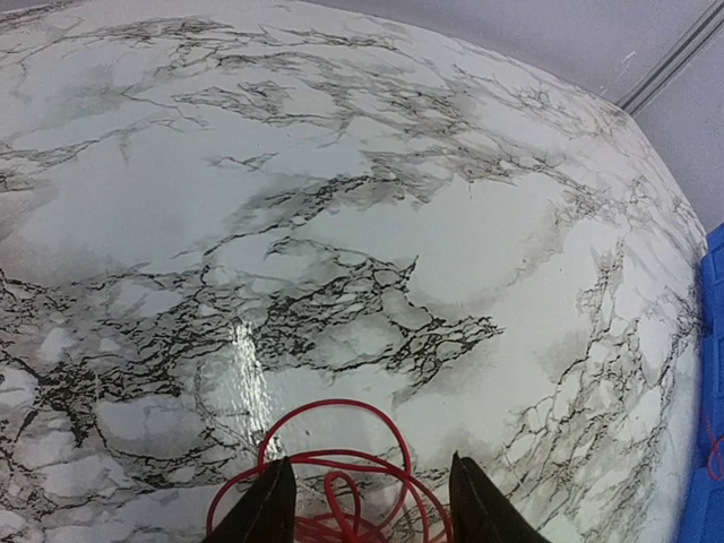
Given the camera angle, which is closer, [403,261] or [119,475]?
[119,475]

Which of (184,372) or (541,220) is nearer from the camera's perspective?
(184,372)

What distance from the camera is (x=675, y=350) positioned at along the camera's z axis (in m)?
0.253

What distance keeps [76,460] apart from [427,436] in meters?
0.135

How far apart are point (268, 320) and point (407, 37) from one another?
30.8cm

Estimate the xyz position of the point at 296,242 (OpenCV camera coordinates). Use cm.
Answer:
(-3.2, -1.6, 16.7)

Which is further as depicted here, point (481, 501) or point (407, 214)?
point (407, 214)

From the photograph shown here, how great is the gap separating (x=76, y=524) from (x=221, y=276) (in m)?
0.112

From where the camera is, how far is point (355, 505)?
12.4 centimetres

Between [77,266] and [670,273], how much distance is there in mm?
467

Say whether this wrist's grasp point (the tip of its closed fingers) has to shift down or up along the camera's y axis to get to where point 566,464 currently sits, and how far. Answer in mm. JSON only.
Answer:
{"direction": "down", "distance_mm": 42}

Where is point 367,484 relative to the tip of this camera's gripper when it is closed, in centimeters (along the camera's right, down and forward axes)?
(-0.2, 2.4, 3.7)

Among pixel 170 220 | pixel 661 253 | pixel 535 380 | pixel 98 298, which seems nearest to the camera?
pixel 98 298

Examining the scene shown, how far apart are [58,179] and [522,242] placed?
0.260 metres

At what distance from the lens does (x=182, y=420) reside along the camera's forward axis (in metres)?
0.117

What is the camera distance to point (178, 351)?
0.128 metres

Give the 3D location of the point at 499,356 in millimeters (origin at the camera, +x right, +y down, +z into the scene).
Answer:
(64, 38, 179)

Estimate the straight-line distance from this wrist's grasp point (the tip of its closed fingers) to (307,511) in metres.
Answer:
0.045

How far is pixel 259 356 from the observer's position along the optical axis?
13.8 centimetres

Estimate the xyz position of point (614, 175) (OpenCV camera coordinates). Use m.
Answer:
(0.271, -0.114, 0.352)

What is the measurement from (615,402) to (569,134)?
0.284 m

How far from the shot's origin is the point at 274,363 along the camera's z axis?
0.139m

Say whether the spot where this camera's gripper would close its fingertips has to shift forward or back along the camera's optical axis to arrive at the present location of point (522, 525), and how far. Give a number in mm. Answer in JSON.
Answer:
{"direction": "back", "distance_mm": 35}

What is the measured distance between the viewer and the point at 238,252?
155 millimetres

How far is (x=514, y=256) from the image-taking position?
0.217m

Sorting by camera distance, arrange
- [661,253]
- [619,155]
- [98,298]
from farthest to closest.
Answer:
[619,155] → [661,253] → [98,298]

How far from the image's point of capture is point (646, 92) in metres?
0.529
